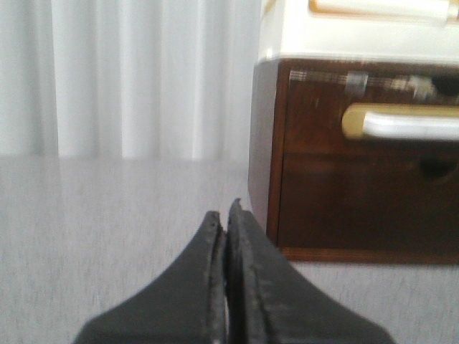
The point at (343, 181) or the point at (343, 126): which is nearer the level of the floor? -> the point at (343, 181)
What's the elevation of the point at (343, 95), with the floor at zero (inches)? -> roughly 7.1 inches
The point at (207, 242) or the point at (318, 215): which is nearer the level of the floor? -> the point at (318, 215)
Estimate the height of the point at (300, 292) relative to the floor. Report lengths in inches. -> roughly 6.2 inches
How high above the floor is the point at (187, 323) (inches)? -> roughly 6.3 inches
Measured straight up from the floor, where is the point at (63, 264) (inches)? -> roughly 0.0 inches
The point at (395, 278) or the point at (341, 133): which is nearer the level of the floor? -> the point at (395, 278)
